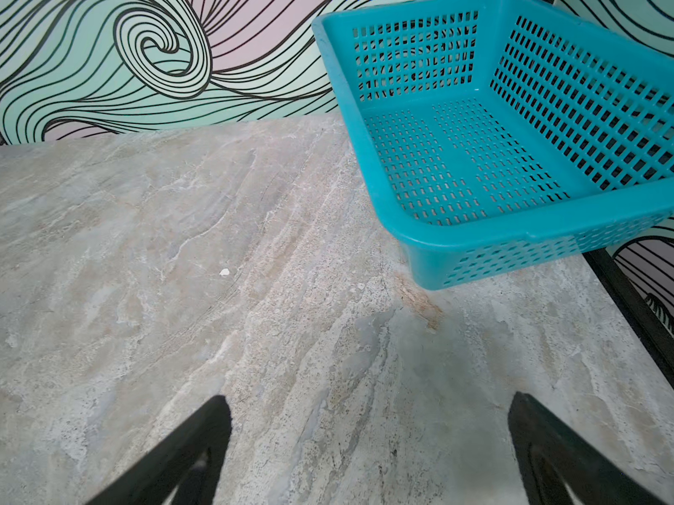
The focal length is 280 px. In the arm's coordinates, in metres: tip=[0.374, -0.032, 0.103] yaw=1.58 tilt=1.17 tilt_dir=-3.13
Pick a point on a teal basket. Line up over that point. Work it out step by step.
Teal basket: pixel (509, 112)
Spot straight below the gripper: (366, 452)
Error right in the image ~ 0.185 m
Error up in the image ~ 0.330 m
Image right, in the arm's axes = (cos(yaw), sin(yaw)) = (cos(1.58), sin(1.58)) = (-0.009, 1.000)
Image up, in the arm's axes = (-sin(yaw), cos(yaw)) = (-1.000, -0.009)
Move = error right * image right + error up * image up = 0.185 * (-0.009, 1.000) + 0.330 * (-1.000, -0.009) = (-0.332, 0.182) m
New position = tip + move = (0.374, -0.032) + (-0.332, 0.182) = (0.042, 0.150) m
Distance to move = sqrt((-0.332)**2 + 0.182**2) = 0.379 m
Lined up to begin with (within 0.02 m)? 0.379 >= 0.02, so no
